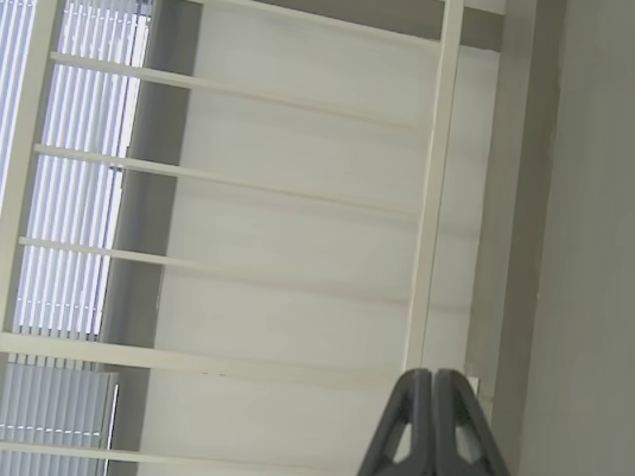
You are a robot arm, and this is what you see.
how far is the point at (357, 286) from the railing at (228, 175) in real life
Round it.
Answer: Approximately 33 centimeters.
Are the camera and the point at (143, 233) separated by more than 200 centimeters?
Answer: no
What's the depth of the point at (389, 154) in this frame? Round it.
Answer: 123 centimeters from the camera.
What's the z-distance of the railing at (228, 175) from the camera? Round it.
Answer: The depth is 121 centimeters.
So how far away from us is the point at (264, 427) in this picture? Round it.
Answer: 115 centimeters, roughly.
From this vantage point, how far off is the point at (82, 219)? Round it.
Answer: Close to 116 centimeters.
